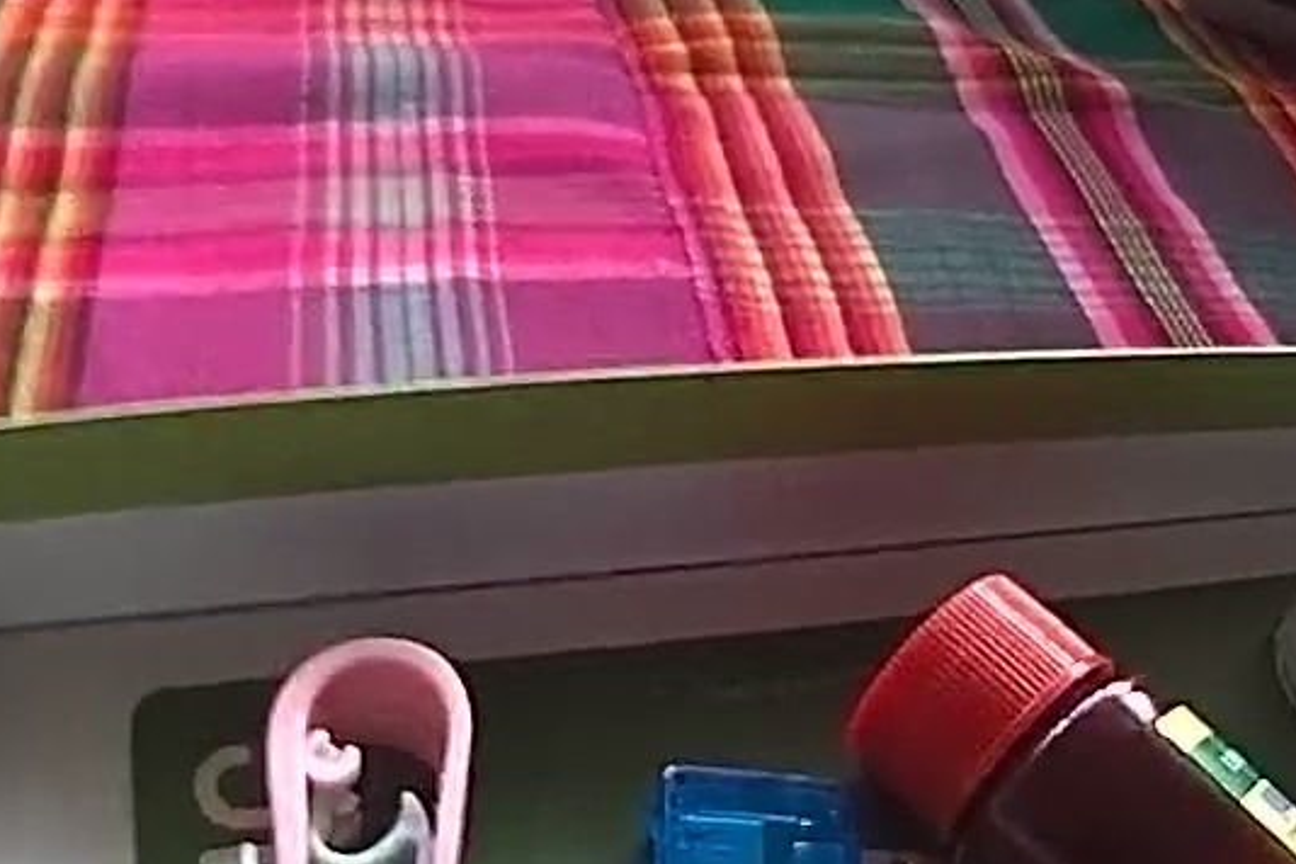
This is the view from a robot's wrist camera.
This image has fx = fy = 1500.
Query: If this photo were printed on thin paper and held up to a light, would the red cap at pixel [988, 666] look to the right or left of the pink clip when seen from the back?
1: right
2: left
Result: 2
Query: Wedging a spacer between the red cap at pixel [988, 666] and the pink clip, should it be placed just right or left of the red cap at pixel [988, 666] in the image?
1: right
2: left
Result: 2
